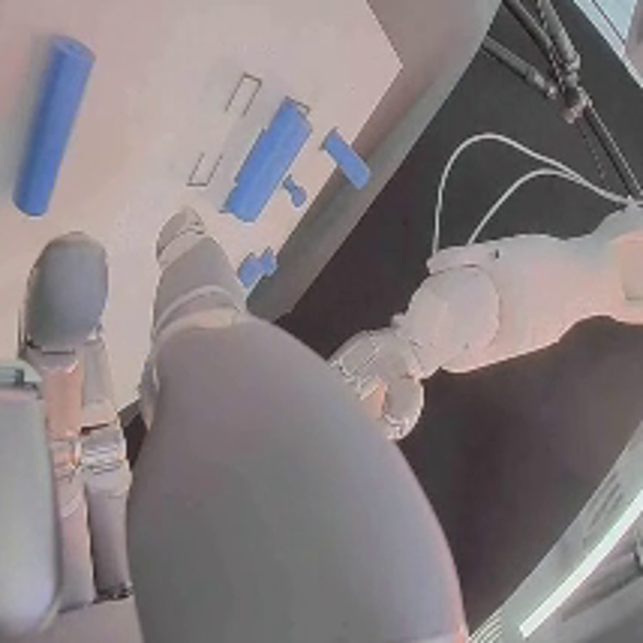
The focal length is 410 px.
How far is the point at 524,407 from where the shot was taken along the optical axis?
1.08 meters

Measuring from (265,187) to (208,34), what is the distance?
8.8 centimetres

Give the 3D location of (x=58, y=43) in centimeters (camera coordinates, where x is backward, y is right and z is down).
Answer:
(-9.1, -7.0, -6.8)

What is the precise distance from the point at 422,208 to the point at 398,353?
18.04 inches

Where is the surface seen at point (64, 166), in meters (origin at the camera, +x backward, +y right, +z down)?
(-0.130, -0.095, -0.051)

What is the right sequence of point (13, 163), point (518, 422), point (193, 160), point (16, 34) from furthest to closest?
point (518, 422), point (193, 160), point (13, 163), point (16, 34)

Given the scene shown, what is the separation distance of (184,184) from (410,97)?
1.319ft

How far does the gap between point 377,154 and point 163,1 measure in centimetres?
48.8

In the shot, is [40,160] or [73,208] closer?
[40,160]

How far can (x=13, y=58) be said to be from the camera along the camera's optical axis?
85 mm

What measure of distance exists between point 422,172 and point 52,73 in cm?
80.3

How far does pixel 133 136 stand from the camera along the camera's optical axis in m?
0.15

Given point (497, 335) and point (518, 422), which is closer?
point (497, 335)

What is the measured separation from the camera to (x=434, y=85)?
590 mm

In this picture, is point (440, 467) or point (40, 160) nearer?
point (40, 160)

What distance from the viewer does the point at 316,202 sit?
1.596 ft

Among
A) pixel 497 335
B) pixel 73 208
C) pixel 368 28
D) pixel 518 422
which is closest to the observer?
pixel 73 208

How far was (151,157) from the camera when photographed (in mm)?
172

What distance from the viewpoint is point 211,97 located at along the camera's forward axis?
18.0 centimetres

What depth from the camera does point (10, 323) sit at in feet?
0.51

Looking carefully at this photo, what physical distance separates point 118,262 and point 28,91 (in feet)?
0.39

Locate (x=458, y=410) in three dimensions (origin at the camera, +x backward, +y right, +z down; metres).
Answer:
(-1.120, 0.382, 0.184)

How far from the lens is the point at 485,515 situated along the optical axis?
1154mm
